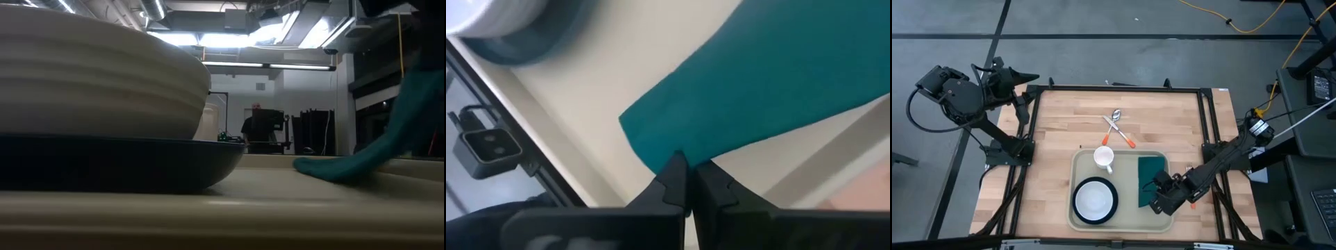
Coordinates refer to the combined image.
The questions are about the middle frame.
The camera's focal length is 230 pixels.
depth from camera for the surface at 602,182
Measure in m. Number only.
Answer:
0.233
How far is the surface at 666,27 from where the picture was taken in m? Number only.
Answer:
0.198
What distance is the surface at 785,141 from the camera at in m? Number only.
Answer:
0.172
What's the depth of the surface at 754,189 in this frame in m? Number only.
Answer:
0.184
At what distance from the camera does the surface at 538,42 appear in m? Number only.
Answer:
0.225
Estimate depth: the surface at 608,167. Measure in m. Number only.
Answer:
0.234
How far is the surface at 662,62 from the surface at 538,42 in m? Number only.
Answer:
0.131
